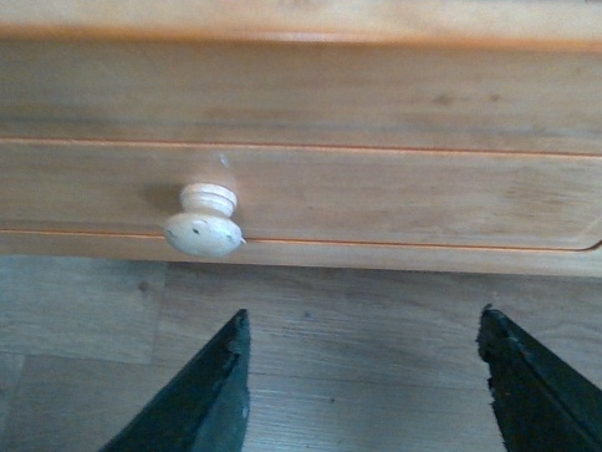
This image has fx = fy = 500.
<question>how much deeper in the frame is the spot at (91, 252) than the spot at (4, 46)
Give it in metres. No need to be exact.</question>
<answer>0.11 meters</answer>
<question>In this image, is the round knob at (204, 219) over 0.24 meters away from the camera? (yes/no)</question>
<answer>no</answer>
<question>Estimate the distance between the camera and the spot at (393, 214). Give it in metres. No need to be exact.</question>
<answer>0.17 meters</answer>
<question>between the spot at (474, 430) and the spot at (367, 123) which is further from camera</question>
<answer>the spot at (474, 430)</answer>
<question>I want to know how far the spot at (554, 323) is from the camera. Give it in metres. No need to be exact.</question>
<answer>0.47 meters</answer>
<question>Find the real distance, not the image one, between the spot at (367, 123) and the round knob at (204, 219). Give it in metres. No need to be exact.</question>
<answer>0.06 meters</answer>
